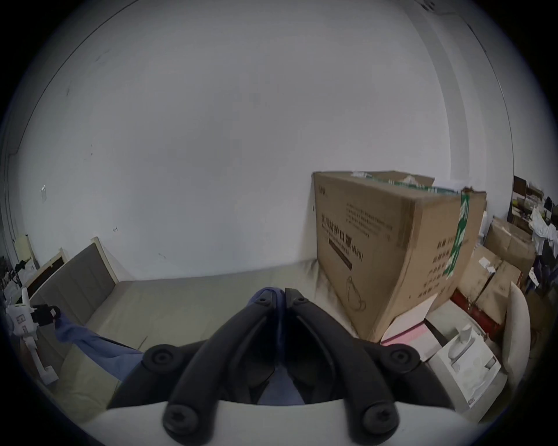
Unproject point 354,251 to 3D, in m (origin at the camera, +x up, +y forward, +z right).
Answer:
(-0.091, 0.487, 0.240)

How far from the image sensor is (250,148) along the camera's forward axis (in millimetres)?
712

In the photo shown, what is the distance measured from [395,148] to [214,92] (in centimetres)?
105.5

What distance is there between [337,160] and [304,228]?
1.331 feet

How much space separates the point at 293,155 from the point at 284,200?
0.752 ft

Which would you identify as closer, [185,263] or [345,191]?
[345,191]

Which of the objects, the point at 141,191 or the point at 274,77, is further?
the point at 141,191

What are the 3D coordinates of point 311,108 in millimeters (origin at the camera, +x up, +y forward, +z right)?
(564, 675, 158)

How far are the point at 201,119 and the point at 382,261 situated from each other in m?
0.894

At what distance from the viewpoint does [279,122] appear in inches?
27.03

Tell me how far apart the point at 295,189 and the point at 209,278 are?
688mm

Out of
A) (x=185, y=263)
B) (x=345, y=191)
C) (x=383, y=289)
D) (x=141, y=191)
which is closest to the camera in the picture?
(x=383, y=289)

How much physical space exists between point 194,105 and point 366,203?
83.9cm

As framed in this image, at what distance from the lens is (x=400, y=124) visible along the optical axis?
0.733m

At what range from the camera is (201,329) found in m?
0.530

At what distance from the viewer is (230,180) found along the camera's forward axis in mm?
748

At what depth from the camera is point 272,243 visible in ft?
2.904

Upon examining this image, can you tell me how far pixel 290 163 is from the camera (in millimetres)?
762

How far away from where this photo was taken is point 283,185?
0.794m

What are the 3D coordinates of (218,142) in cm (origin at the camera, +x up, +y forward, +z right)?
(37.9, 67.8, -28.1)

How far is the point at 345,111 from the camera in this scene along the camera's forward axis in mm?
694

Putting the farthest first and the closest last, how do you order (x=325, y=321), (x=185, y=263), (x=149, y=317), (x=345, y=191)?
(x=185, y=263)
(x=149, y=317)
(x=345, y=191)
(x=325, y=321)

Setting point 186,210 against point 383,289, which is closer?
point 383,289
